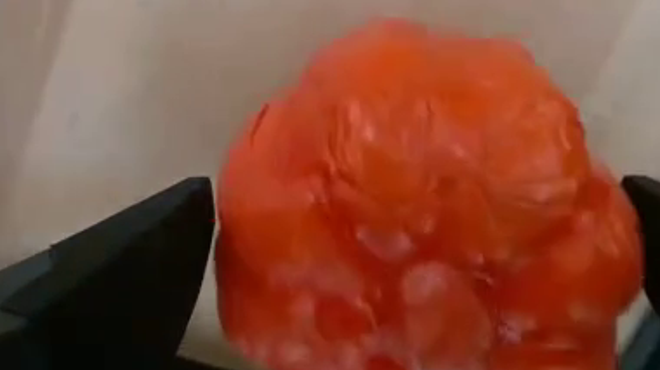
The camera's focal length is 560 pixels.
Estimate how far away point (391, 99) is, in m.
0.087
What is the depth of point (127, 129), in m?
0.128
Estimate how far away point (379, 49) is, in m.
0.094
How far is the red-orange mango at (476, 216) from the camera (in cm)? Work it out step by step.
Real size ≈ 6.8 cm
Edges: (217, 216), (636, 216)
Size in the image = 636 − 217 = 419 px
Depth = focal length × real size ÷ size in the image = 560 × 6.8 ÷ 419 = 9.1 cm
